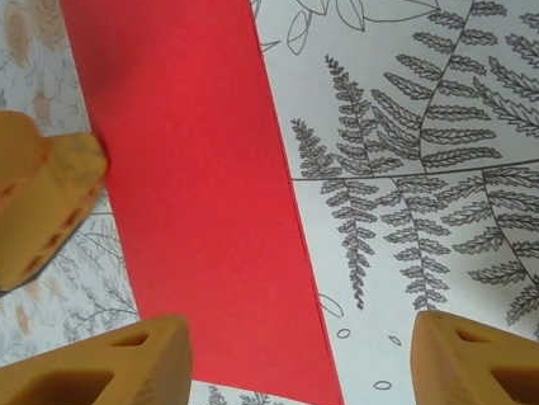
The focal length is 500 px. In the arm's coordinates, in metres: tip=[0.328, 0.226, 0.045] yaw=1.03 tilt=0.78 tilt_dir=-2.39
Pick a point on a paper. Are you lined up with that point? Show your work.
Paper: at (171, 107)
Going straight down, the gripper lands at: (394, 279)
Error right in the picture ≈ -0.082 m
Error up in the picture ≈ 0.032 m
Picture right, in the arm's axes = (cos(yaw), sin(yaw)) = (cos(1.03), sin(1.03)) = (0.515, 0.857)
Picture up, in the arm's axes = (-sin(yaw), cos(yaw)) = (-0.857, 0.515)
Move = error right * picture right + error up * picture up = -0.082 * (0.515, 0.857) + 0.032 * (-0.857, 0.515) = (-0.070, -0.054) m
New position = tip + move = (0.328, 0.226) + (-0.070, -0.054) = (0.258, 0.172) m
Distance to move = sqrt((-0.070)^2 + (-0.054)^2) = 0.088 m
Lined up (within 0.02 m)? 0.088 >= 0.02, so no
